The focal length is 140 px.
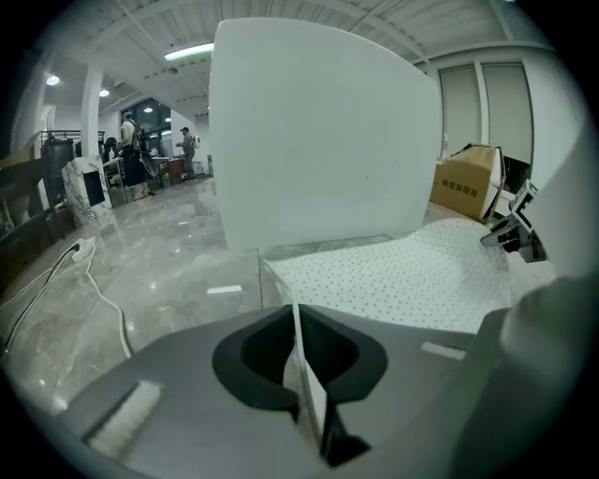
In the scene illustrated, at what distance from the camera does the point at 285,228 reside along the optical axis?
1.135 ft

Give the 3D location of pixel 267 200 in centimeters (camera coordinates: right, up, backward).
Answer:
(-6.2, 7.8, -30.5)

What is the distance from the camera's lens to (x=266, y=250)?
0.363 metres

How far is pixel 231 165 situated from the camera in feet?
0.832

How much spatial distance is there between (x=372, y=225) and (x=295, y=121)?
342 millimetres

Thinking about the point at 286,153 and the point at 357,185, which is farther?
the point at 357,185

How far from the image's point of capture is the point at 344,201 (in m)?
0.338

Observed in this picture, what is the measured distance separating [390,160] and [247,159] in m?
0.359

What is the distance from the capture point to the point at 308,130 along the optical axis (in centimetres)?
24.9

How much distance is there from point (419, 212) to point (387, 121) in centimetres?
35.3

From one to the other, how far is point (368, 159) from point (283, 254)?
317 mm

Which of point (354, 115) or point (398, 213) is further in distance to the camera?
point (398, 213)

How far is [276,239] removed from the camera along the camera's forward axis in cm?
35.7

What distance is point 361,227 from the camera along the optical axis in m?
0.387

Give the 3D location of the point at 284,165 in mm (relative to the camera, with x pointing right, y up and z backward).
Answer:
(-23, 147, -274)

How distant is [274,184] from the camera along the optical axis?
291mm
